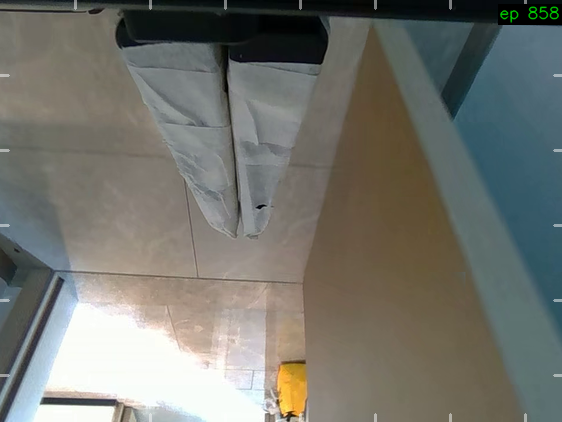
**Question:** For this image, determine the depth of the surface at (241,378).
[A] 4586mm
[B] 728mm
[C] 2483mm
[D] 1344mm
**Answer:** C

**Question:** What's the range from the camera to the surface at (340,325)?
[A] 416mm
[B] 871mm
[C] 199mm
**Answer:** B

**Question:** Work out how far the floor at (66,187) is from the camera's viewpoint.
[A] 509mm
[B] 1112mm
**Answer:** B

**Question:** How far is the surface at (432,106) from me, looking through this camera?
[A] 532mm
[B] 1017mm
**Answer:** A

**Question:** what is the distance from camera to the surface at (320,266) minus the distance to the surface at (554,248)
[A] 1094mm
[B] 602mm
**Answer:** B

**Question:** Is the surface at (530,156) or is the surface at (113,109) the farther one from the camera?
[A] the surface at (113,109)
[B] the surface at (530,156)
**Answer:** A

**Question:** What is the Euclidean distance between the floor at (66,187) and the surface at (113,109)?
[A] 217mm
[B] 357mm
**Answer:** B

